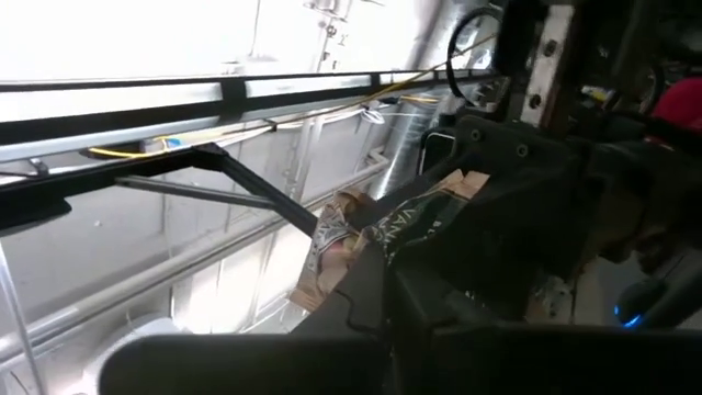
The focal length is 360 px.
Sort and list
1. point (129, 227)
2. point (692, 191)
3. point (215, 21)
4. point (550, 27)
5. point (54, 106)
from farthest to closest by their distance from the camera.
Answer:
point (129, 227) > point (215, 21) > point (54, 106) > point (692, 191) > point (550, 27)

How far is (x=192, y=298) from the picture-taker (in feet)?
10.803

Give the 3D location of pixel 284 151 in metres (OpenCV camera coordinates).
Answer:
(-0.585, -0.440, 3.281)

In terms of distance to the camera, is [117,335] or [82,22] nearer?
[82,22]

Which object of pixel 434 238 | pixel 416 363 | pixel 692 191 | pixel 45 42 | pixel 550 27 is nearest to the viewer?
pixel 416 363

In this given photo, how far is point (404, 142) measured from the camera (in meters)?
4.896

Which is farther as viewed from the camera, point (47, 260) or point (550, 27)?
point (47, 260)

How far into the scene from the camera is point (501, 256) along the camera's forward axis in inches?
5.61

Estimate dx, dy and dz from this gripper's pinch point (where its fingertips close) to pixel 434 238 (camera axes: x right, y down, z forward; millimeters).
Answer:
(20, -5, 14)

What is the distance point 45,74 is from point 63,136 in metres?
0.635

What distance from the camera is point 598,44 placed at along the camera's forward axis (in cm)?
13.8

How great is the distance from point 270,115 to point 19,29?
38.01 inches

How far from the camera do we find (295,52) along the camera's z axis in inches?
99.31

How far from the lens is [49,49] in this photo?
56.24 inches

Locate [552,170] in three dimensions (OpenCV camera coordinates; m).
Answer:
(0.079, -0.011, 0.136)

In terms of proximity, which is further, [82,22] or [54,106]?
[82,22]

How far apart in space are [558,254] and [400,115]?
478.2 centimetres

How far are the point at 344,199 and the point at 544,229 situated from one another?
8.8 centimetres

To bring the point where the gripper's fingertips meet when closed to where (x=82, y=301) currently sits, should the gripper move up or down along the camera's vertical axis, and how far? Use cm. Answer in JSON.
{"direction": "down", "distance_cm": 66.9}

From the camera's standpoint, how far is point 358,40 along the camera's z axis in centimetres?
302.7

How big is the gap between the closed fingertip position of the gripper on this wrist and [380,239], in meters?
0.011

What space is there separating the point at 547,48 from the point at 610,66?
25 millimetres

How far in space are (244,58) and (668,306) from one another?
2.267 metres

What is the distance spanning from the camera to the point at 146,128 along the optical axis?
124.0 centimetres

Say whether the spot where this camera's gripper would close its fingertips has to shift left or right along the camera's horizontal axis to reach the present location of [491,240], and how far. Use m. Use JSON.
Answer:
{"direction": "right", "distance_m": 0.046}

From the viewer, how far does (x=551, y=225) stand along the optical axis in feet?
0.494

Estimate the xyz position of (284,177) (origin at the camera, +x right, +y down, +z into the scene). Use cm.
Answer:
(-62.3, -22.0, 349.6)
